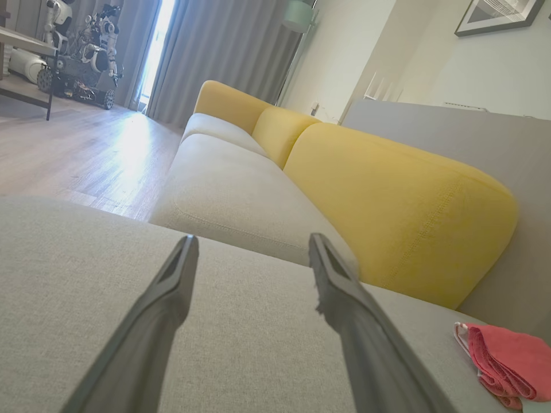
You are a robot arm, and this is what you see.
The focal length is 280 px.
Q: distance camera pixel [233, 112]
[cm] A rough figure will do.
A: approx. 280 centimetres
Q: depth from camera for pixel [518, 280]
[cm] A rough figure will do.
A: approx. 77 centimetres
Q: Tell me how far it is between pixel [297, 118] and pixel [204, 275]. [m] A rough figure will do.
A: approx. 1.67 metres
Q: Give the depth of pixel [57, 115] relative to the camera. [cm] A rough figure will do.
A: approx. 199 centimetres
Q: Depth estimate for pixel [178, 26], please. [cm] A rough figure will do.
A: approx. 316 centimetres
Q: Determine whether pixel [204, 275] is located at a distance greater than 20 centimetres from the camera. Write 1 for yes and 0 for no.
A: 1
